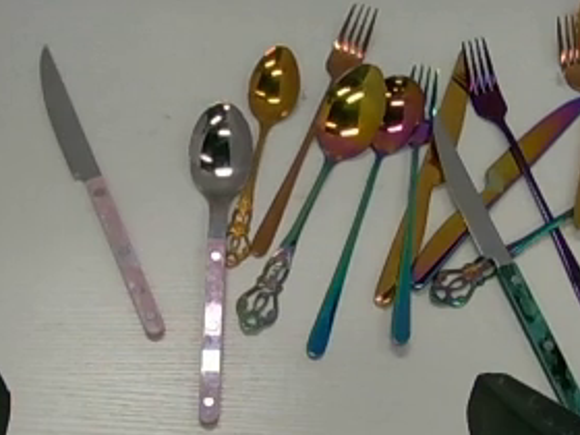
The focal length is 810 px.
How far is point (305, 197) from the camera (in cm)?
52.8
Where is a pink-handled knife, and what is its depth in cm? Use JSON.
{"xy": [61, 110], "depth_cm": 54.2}
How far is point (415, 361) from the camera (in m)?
0.483
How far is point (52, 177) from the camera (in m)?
0.522
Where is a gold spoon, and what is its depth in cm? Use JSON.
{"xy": [272, 85], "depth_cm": 54.2}
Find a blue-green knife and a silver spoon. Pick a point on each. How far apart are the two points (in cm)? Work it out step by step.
Blue-green knife: at (462, 189), depth ~ 53.1 cm
Silver spoon: at (222, 137), depth ~ 51.2 cm
Gap in the image plane ~ 15.9 cm
Depth gap = 53.1 - 51.2 = 1.9 cm
Total distance = sqrt(gap in the image plane**2 + depth gap**2) = sqrt(15.9**2 + 1.9**2) = 16.0 cm
